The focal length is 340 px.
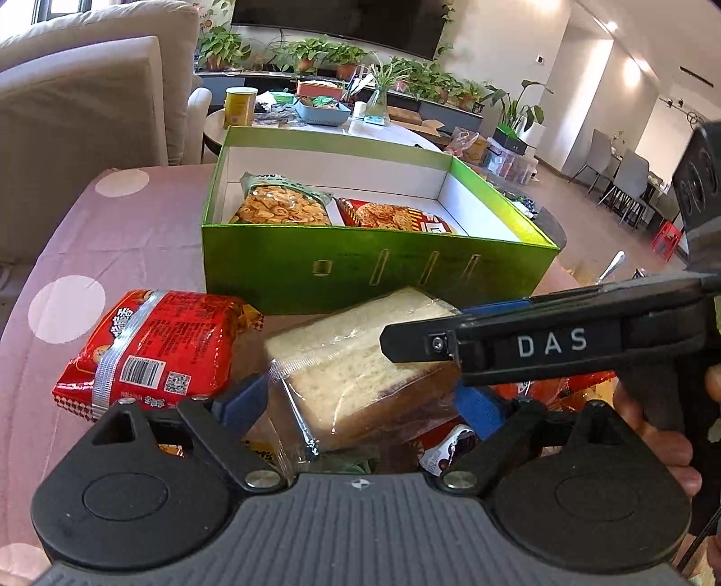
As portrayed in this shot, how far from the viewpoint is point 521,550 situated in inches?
1.55

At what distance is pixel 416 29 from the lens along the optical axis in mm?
1957

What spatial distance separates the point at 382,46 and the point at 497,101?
3.910ft

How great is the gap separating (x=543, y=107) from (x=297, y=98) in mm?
3518

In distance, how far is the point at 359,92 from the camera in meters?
1.134

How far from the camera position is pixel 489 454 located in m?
0.069

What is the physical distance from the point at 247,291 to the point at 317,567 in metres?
0.179

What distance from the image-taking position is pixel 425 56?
2151 mm

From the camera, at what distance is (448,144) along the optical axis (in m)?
2.424

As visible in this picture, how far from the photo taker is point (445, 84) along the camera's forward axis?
223.6 cm

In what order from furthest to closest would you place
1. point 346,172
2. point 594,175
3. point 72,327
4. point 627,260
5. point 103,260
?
point 594,175 > point 627,260 > point 346,172 > point 103,260 > point 72,327

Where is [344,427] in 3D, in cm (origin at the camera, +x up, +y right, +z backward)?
(-5.1, -0.7, -13.2)

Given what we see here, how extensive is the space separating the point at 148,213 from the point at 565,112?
179.95 inches

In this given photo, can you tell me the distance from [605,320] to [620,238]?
12.915ft

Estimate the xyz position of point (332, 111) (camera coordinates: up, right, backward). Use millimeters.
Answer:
(581, -87, -908)

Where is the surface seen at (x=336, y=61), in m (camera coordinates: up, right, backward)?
(1.686, -0.172, -1.930)

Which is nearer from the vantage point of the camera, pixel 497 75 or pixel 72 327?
pixel 72 327

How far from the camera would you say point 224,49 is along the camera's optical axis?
1.551m

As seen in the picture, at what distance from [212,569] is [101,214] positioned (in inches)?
13.51

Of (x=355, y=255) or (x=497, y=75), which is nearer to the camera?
(x=355, y=255)

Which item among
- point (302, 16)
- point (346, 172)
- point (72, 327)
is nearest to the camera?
point (72, 327)

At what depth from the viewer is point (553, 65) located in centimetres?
247.5

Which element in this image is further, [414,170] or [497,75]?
[497,75]
